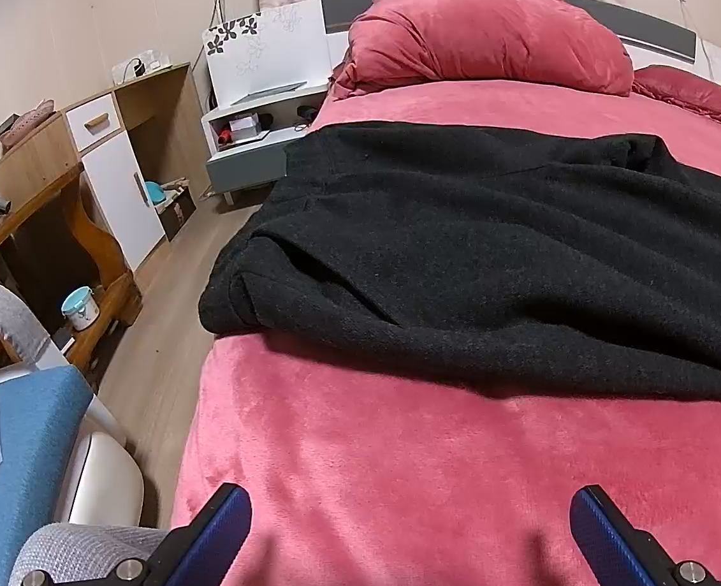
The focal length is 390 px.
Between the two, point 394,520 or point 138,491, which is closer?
point 394,520

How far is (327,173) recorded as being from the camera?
1.241ft

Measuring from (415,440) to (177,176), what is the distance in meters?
2.128

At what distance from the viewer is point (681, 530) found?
9.7 cm

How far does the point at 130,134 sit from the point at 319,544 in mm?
2149

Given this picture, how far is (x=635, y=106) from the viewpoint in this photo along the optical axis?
74.5cm

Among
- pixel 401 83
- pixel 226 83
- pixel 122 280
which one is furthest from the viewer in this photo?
pixel 226 83

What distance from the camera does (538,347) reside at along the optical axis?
0.167m

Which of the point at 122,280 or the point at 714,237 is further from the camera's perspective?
the point at 122,280

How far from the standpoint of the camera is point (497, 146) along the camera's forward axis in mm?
322

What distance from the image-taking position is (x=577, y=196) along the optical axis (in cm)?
26.1

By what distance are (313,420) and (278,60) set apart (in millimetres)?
1790

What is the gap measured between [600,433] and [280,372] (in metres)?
0.170

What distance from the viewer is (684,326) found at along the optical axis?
0.150m

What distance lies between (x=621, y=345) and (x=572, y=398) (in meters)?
0.042

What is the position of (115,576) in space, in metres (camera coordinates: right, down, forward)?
(-0.057, 0.056, 0.055)

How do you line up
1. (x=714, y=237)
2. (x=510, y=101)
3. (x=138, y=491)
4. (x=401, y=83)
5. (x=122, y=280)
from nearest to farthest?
(x=714, y=237) → (x=138, y=491) → (x=510, y=101) → (x=401, y=83) → (x=122, y=280)

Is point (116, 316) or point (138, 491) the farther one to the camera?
point (116, 316)

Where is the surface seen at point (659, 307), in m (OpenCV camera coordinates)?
(0.153, 0.000, 0.159)

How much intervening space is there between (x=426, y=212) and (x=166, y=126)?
6.641 ft

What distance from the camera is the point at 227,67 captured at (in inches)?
60.26

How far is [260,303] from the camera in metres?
0.210

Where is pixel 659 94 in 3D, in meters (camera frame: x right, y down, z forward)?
(1.025, -0.806, 0.980)
